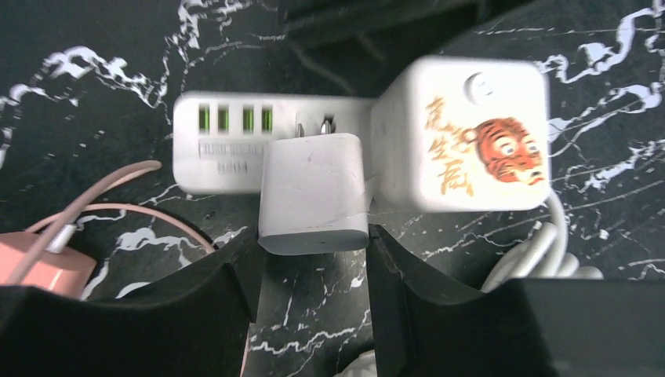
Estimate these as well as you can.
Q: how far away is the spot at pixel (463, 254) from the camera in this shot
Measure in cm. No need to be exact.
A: 22 centimetres.
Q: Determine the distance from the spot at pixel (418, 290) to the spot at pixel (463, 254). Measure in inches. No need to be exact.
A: 6 inches.
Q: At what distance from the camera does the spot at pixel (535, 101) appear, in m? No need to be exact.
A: 0.13 metres.
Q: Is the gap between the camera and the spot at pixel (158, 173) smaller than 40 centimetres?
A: Yes.
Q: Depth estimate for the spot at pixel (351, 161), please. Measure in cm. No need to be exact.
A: 14 centimetres.
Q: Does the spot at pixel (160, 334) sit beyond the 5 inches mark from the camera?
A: No.
